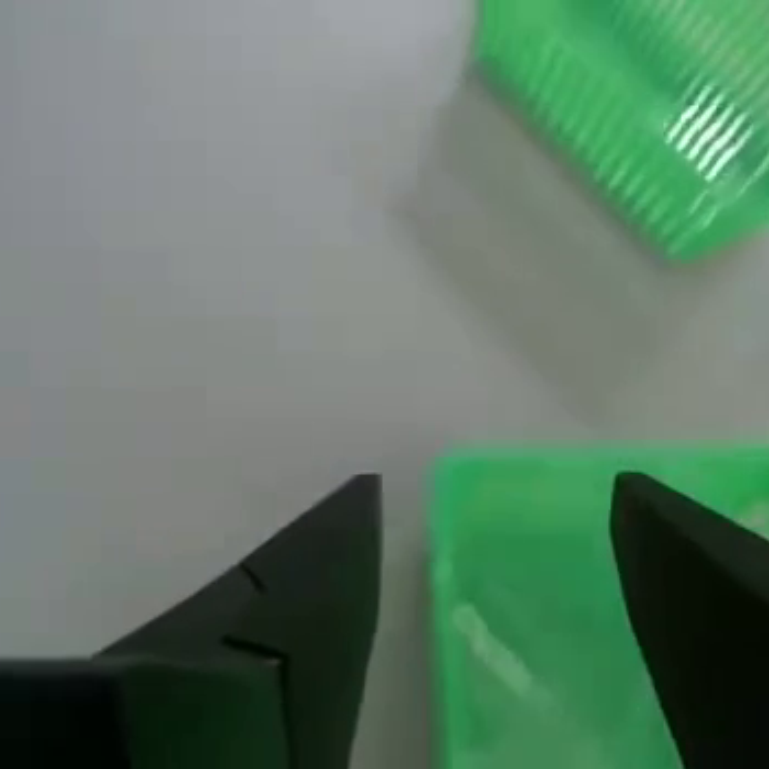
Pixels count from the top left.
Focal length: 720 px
(1) Which way is the green basket @ (548, 701) from the fingertips, left or right, and how far? Use m.
Solution: right by 0.02
(2) How far must the jaws travel forward to reach the level of the green basket @ (548, 701)? Use m. Just the number.
Solution: 0.08
